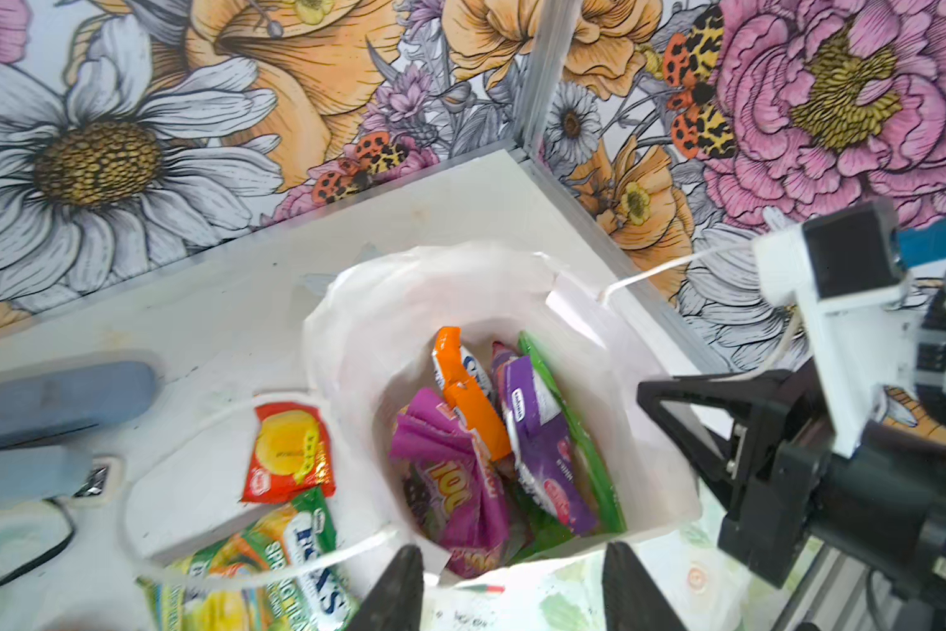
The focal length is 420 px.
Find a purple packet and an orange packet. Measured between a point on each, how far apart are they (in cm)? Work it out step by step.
Purple packet: at (537, 444), depth ≈ 32.8 cm
Orange packet: at (469, 393), depth ≈ 36.1 cm
Gap in the image plane ≈ 6.6 cm
Depth gap = 36.1 - 32.8 = 3.3 cm
Total distance = √(gap in the image plane² + depth gap²) = √(6.6² + 3.3²) = 7.4 cm
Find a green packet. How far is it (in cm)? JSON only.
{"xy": [583, 444], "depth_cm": 34.8}
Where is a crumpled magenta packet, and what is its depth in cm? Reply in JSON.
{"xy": [450, 482], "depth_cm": 34.8}
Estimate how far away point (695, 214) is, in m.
0.60
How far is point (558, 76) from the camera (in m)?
0.67
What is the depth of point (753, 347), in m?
0.62
